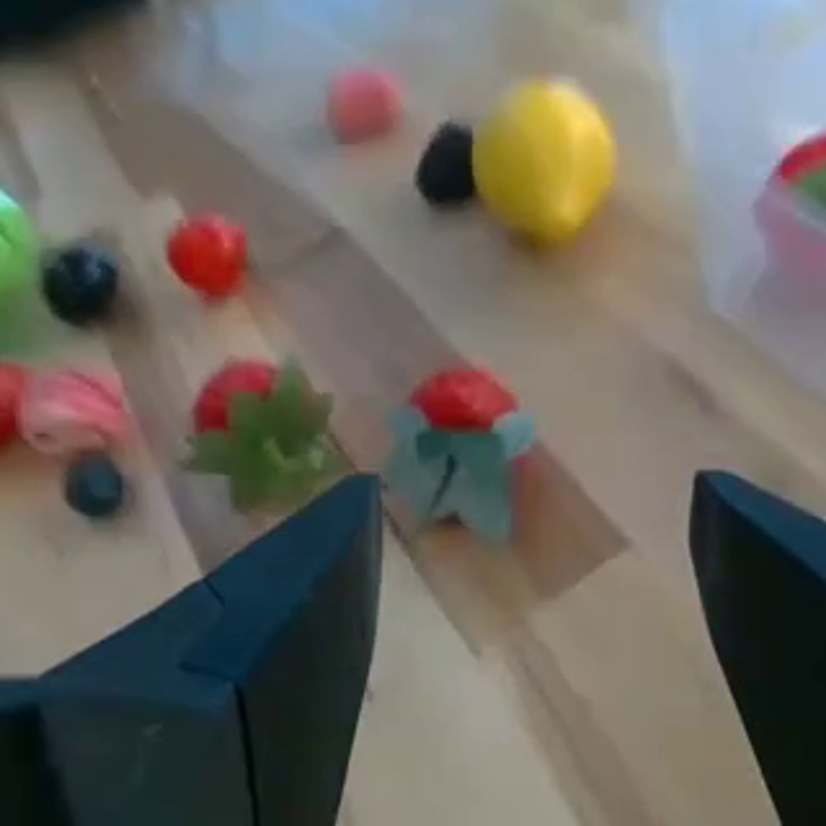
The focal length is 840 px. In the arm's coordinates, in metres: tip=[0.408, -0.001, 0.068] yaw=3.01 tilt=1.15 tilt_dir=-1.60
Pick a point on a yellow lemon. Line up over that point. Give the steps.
Yellow lemon: pixel (545, 151)
Spot straight below the gripper: (609, 738)
Offset right in the picture ≈ 0.003 m
Offset up in the picture ≈ 0.148 m
Picture right, in the arm's axes = (cos(yaw), sin(yaw)) = (cos(3.01), sin(3.01)) = (-0.991, 0.131)
Picture up, in the arm's axes = (-sin(yaw), cos(yaw)) = (-0.131, -0.991)
Move = offset right × picture right + offset up × picture up = 0.003 × (-0.991, 0.131) + 0.148 × (-0.131, -0.991) = (-0.022, -0.146) m
Goal = tip + move = (0.408, -0.001) + (-0.022, -0.146) = (0.386, -0.147) m
Distance to move = √((-0.022)² + (-0.146)²) = 0.148 m
Lined up before the move (within 0.02 m)? 0.148 ≥ 0.02, so no
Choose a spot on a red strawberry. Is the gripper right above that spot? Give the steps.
Red strawberry: pixel (460, 398)
Spot straight below the gripper: (609, 738)
Offset right in the picture ≈ -0.024 m
Offset up in the picture ≈ 0.063 m
Picture right, in the arm's axes = (cos(yaw), sin(yaw)) = (cos(3.01), sin(3.01)) = (-0.991, 0.131)
Picture up, in the arm's axes = (-sin(yaw), cos(yaw)) = (-0.131, -0.991)
Move = offset right × picture right + offset up × picture up = -0.024 × (-0.991, 0.131) + 0.063 × (-0.131, -0.991) = (0.016, -0.066) m
Goal = tip + move = (0.408, -0.001) + (0.016, -0.066) = (0.424, -0.067) m
Distance to move = √(0.016² + (-0.066)²) = 0.068 m
Lined up (within 0.02 m)? 0.068 ≥ 0.02, so no
